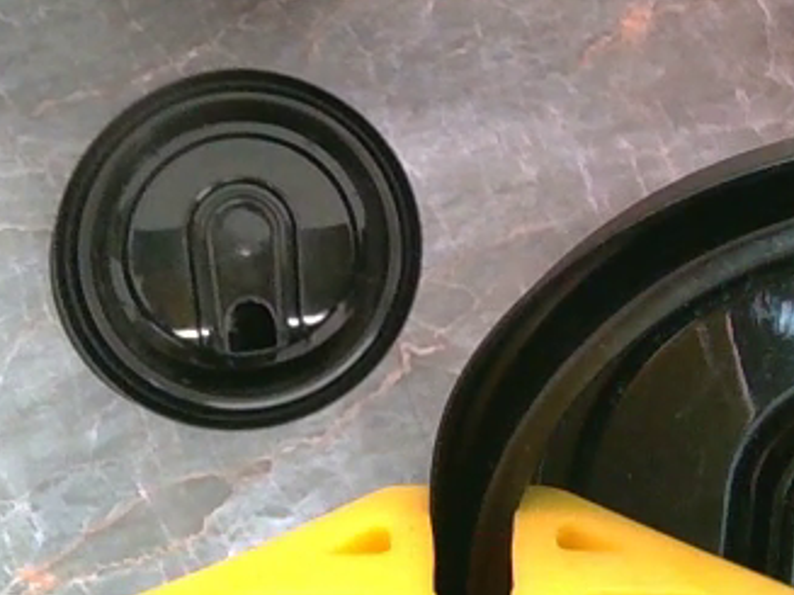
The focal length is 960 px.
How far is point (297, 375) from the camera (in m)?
0.24
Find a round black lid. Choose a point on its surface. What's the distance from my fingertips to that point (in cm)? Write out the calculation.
Where the fingertips would meet: at (471, 537), depth ≈ 9.4 cm
Round black lid: at (236, 248), depth ≈ 25.2 cm
Forward = object depth - fingertip depth = 25.2 - 9.4 = 15.8 cm
Right of the fingertips ≈ -6.0 cm
Down from the fingertips ≈ -1.8 cm
Total distance = sqrt(forward^2 + right^2 + down^2) = sqrt(15.8^2 + (-6.0)^2 + (-1.8)^2) = 17.0 cm
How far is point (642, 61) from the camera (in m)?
0.36
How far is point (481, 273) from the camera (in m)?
0.32
